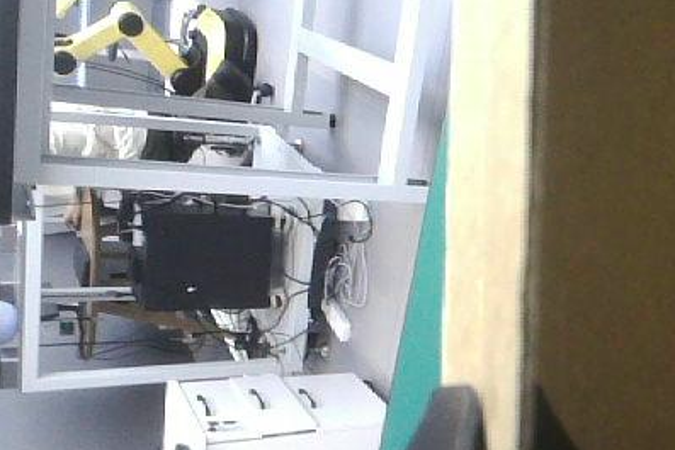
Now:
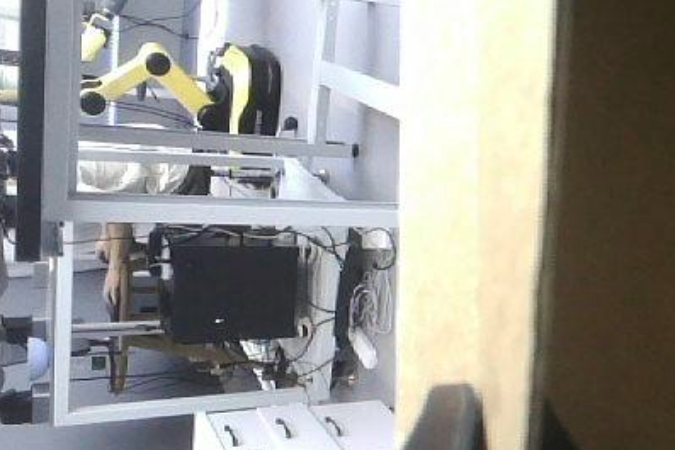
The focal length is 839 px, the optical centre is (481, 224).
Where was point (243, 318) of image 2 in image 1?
[216, 287]
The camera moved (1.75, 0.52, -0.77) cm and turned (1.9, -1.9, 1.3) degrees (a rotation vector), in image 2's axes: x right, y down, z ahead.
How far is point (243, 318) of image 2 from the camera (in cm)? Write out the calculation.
Same point in image 1: (216, 287)
Lens distortion: small
Without the rotation = (216, 287) rotated by (-1.9, 1.9, -1.3) degrees = (247, 320)
Shift in x = 247 - 243 = 4 px, too small to triangulate
Estimated depth ≈ 275.3 cm
